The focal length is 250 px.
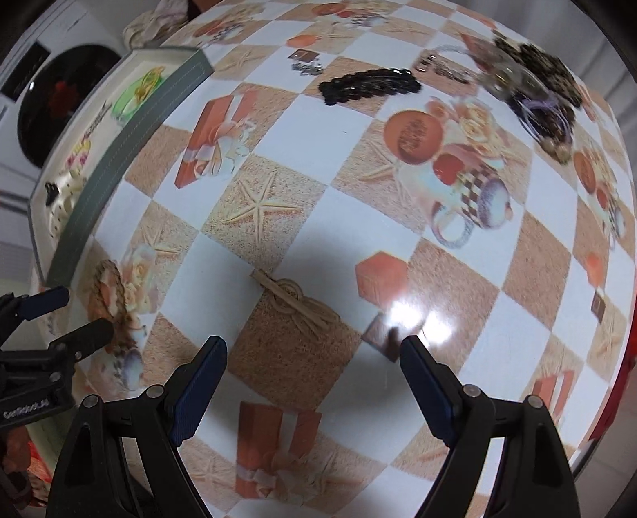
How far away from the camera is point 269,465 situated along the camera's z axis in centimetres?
12.7

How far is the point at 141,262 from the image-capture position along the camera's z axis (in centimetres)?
16.5

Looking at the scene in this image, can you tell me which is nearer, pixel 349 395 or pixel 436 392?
pixel 436 392

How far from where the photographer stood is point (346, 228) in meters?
0.15

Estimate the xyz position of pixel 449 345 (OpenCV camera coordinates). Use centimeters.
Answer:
(7.9, 5.0, 12.9)

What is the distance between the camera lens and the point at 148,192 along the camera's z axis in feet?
0.58

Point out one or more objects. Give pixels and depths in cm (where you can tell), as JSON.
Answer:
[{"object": "black hair clip", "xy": [368, 86], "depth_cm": 16.0}, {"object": "round dark appliance door", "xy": [61, 100]}, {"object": "tan knotted hair clip", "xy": [294, 301], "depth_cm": 14.5}]

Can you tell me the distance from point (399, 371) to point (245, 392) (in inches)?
3.79

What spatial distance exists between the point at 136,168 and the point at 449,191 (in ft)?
0.87

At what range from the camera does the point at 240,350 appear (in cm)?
14.4

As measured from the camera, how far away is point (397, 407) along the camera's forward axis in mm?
127

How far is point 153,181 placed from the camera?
6.99 inches

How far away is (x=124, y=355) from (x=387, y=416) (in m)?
0.21

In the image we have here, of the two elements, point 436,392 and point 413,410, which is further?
point 413,410

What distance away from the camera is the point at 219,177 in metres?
0.17

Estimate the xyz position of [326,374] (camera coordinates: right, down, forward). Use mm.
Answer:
(5, 67, 135)

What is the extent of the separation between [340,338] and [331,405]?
42 millimetres

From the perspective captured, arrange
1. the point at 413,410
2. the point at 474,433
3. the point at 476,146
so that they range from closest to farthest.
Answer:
the point at 474,433 < the point at 413,410 < the point at 476,146
